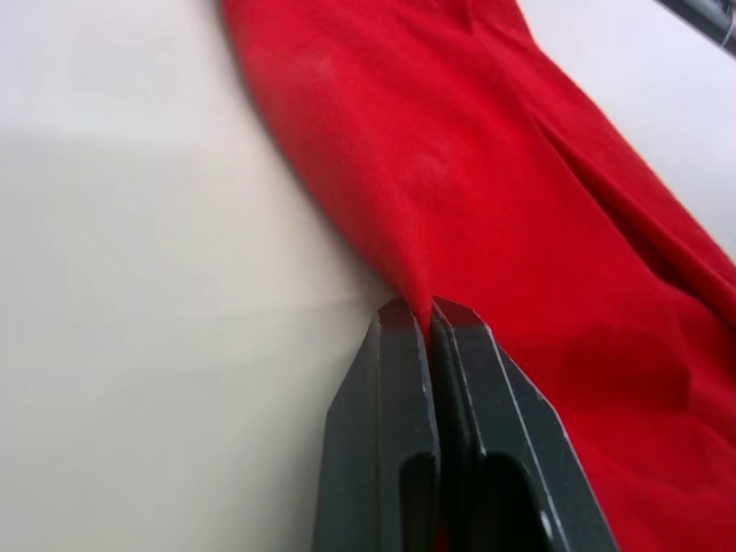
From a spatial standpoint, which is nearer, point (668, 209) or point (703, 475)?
point (703, 475)

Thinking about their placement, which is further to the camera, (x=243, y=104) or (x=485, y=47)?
(x=485, y=47)

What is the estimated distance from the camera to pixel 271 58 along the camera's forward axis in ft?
0.41

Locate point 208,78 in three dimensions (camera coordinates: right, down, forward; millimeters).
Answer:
(-44, -55, 126)

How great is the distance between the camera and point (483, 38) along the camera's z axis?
0.19 meters

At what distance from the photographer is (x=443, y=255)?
106 mm

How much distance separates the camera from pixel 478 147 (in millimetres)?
141

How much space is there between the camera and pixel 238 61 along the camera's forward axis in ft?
0.44

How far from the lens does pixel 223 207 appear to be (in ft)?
0.34

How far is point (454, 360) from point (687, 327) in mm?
102

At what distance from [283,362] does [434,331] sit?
31 mm

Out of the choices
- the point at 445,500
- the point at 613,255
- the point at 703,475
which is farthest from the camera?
the point at 613,255

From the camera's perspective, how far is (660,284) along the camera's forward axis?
0.13 metres

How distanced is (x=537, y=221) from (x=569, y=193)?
2.2 centimetres

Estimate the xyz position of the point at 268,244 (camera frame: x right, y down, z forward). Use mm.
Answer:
(-22, -7, 103)

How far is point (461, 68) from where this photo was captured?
16.5 cm

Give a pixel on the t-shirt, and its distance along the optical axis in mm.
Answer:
(483, 194), 128 mm

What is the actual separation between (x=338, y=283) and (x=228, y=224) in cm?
2.8
